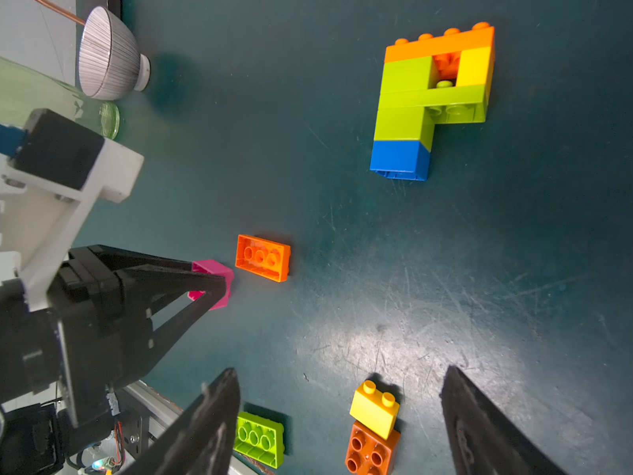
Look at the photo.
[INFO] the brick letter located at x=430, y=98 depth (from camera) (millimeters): 161
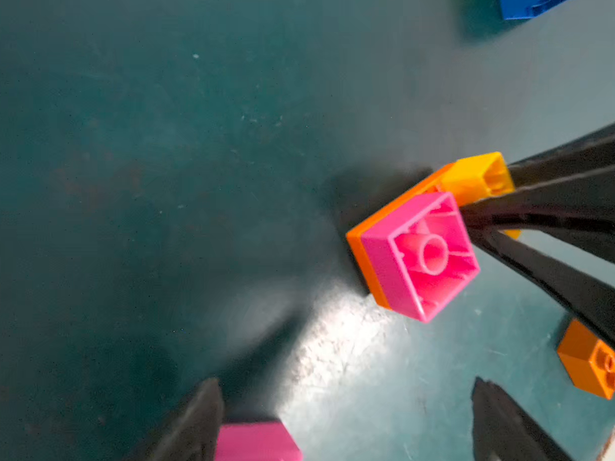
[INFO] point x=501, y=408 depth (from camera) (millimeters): 77
